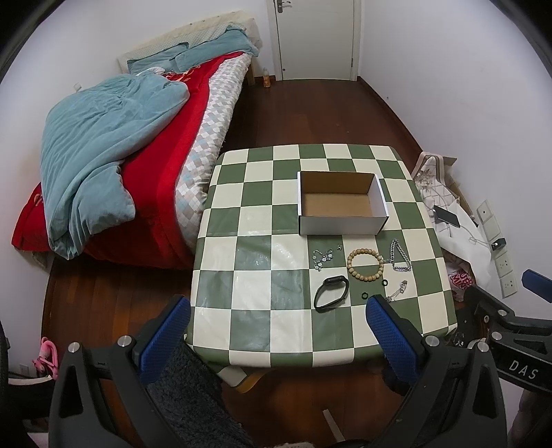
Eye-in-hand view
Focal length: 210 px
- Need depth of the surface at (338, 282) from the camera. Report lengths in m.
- 0.394 m
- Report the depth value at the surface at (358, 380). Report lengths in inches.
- 24.4 in
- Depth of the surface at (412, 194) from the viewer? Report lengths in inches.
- 19.1 in
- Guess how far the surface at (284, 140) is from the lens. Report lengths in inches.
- 52.2 in
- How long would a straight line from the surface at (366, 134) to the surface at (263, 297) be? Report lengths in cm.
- 143.4 cm
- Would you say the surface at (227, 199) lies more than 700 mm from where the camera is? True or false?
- False
